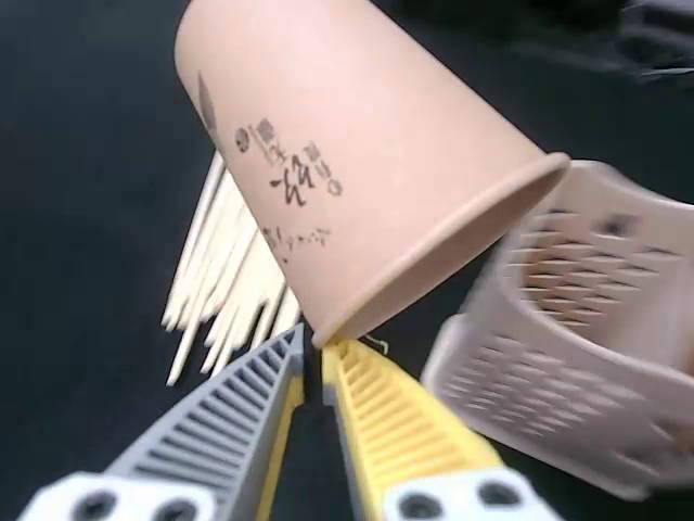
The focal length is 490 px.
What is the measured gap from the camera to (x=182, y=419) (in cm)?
9.2

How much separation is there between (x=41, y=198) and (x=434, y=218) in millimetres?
396

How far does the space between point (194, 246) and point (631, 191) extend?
0.946ft

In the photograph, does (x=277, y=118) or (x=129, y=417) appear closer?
(x=277, y=118)

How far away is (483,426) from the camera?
0.998 ft

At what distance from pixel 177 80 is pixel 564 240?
1.262 feet

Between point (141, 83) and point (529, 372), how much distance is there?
1.396 ft

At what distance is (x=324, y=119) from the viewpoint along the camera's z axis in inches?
4.31

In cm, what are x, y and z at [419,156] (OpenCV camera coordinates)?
(1.7, -2.0, 10.1)

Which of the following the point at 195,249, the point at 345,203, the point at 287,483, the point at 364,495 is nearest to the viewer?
the point at 364,495

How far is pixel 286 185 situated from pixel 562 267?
0.196 meters

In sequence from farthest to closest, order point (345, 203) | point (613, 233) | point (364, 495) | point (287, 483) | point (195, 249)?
point (195, 249) > point (287, 483) > point (613, 233) > point (345, 203) > point (364, 495)

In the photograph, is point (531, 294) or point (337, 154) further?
point (531, 294)

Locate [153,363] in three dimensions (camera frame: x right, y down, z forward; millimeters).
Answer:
(-121, 72, 330)

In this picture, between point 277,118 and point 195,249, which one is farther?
point 195,249

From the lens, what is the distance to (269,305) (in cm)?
35.3

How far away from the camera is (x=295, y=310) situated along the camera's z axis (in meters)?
0.352

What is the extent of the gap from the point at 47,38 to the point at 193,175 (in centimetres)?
24.6

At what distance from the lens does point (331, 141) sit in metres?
0.108

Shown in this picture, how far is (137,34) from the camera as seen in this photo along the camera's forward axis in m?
0.506

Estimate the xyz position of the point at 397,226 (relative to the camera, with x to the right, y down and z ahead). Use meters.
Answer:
(0.012, -0.006, 0.098)

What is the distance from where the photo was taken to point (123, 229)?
1.261 feet

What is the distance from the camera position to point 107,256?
0.372m
